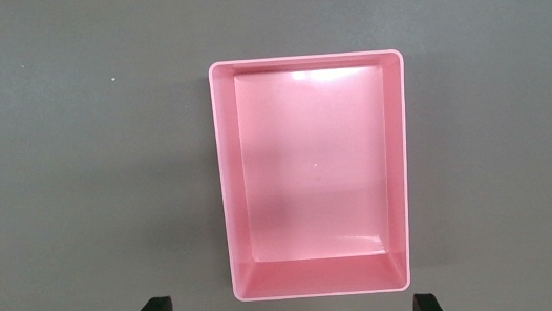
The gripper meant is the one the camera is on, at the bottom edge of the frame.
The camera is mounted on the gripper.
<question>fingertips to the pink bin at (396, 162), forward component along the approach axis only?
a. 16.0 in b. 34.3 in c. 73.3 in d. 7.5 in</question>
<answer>a</answer>
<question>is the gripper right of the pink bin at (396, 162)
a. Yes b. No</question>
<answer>b</answer>
